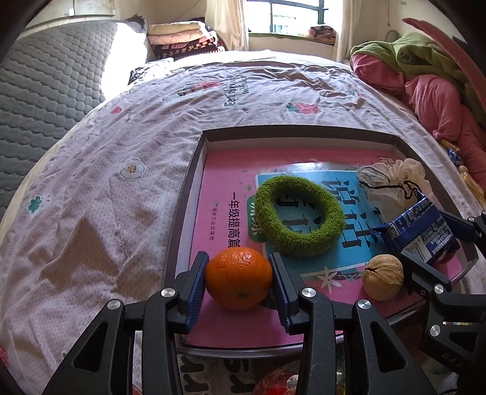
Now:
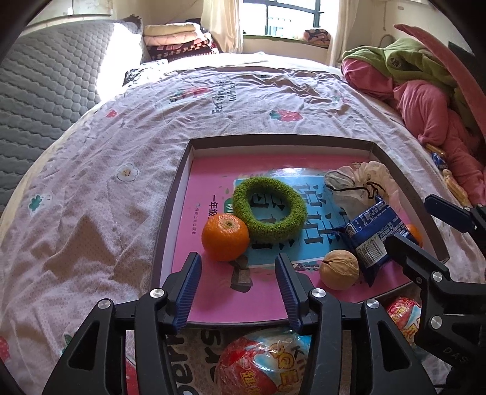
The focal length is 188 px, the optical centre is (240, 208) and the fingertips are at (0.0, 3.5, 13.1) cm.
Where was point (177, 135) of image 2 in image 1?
[187, 129]
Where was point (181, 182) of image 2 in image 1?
[195, 178]
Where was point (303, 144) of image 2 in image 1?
[327, 137]
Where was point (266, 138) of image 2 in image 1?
[287, 129]
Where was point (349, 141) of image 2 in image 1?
[375, 135]
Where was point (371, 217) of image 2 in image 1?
[415, 216]
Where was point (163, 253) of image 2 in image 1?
[176, 262]
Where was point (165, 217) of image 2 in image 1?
[177, 219]
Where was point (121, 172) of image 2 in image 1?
[125, 168]
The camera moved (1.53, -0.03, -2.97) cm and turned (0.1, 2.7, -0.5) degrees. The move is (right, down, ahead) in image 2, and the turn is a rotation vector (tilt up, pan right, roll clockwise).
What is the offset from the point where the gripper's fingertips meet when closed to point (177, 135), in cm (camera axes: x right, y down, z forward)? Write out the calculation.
Match in image 1: (187, 129)
Lens distortion: small
Without the rotation = (187, 129) rotated by (-0.1, -2.7, 0.5) degrees = (178, 128)
Disparity in y = 128 - 135 = -7 px, too small to triangulate
Depth by eye ≈ 29.4 cm
Right of the camera ≈ -10.8 cm
Down from the camera ≈ -12.5 cm
Offset = (right, down, depth) - fingertips = (-10.8, -12.5, 29.4) - (0.0, 3.5, 13.1) = (-10.8, -16.0, 16.3) cm
Between the fingers? no
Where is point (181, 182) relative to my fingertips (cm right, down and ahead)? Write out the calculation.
Match in image 1: (195, 178)
Lens distortion: small
Without the rotation = (195, 178) rotated by (-0.1, -2.7, 0.5) degrees = (186, 178)
Disparity in x = 186 - 181 = 5 px, too small to triangulate
Depth by eye ≈ 20.6 cm
Right of the camera ≈ -6.7 cm
Down from the camera ≈ -2.9 cm
Offset = (right, down, depth) - fingertips = (-6.7, -2.9, 20.6) - (0.0, 3.5, 13.1) = (-6.7, -6.4, 7.5) cm
Between the fingers? no
